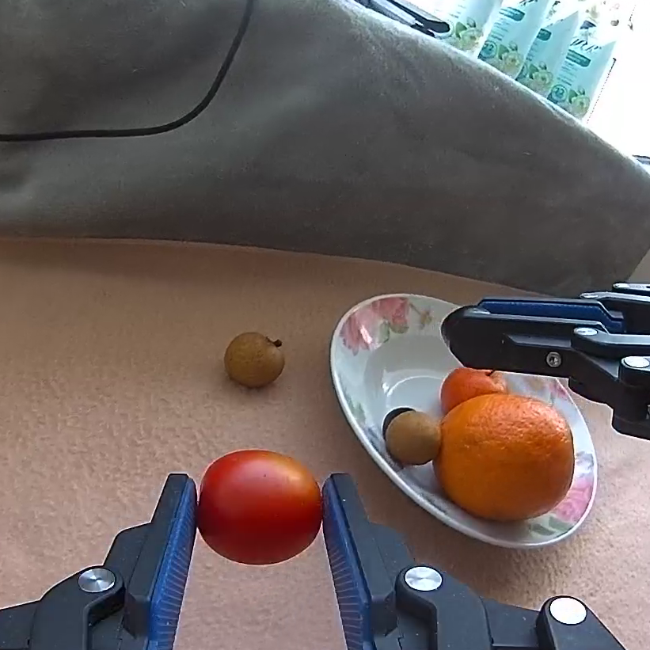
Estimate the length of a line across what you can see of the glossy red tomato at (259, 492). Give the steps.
True size: about 2.9 cm
Edges: (259, 450), (259, 565)
Apparent size = 565 - 450 = 115 px
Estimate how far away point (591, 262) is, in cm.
41.2
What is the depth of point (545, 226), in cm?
36.9
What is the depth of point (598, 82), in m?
0.42
